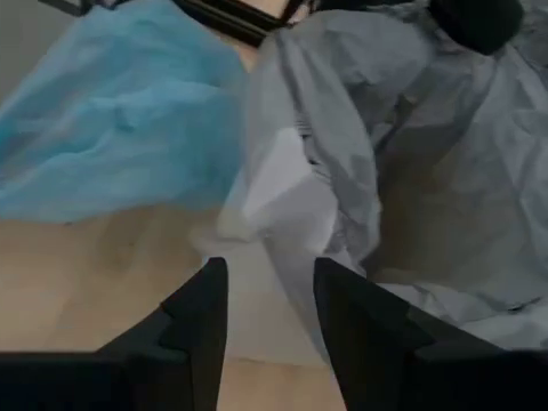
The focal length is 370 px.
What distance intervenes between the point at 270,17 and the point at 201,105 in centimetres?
39.2

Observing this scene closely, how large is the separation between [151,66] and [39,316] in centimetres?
25.8

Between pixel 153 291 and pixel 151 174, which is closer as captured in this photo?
pixel 151 174

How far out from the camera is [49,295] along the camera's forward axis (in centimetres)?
34.6

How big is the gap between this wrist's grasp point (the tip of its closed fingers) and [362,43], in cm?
17.9

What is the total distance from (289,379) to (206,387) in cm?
36.5

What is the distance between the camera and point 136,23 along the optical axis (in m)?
0.30

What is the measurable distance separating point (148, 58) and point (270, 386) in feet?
1.13

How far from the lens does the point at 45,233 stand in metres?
0.37

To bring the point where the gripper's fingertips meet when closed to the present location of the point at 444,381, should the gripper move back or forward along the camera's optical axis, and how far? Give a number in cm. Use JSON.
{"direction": "back", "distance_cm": 5.8}

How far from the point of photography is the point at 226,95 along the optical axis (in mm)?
327

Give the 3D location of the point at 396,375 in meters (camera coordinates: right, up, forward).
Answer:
(0.020, -0.028, 0.063)

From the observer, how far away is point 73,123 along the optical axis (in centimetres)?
29.0

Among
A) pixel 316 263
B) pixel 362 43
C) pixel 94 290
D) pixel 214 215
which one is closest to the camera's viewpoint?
pixel 316 263

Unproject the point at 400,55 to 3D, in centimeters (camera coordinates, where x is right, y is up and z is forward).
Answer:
(8.1, 9.7, 24.7)

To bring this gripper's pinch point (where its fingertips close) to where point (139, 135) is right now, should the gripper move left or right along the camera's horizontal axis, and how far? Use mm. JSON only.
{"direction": "left", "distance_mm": 111}

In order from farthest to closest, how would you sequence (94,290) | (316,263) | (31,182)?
(94,290) > (31,182) > (316,263)

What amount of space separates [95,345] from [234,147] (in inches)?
9.18

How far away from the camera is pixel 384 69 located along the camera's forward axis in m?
0.24

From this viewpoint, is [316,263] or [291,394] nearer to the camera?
[316,263]

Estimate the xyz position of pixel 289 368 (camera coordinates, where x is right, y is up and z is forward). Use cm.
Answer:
(1.6, -17.8, 40.5)

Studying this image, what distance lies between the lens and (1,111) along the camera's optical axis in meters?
0.28

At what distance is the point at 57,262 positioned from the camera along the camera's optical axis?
0.36 metres

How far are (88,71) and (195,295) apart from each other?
292 mm

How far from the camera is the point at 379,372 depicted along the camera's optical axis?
0.07 m

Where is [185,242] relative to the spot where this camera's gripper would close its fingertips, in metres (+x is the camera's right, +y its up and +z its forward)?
(-0.104, -0.023, 0.315)

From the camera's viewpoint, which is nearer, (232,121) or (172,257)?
(232,121)
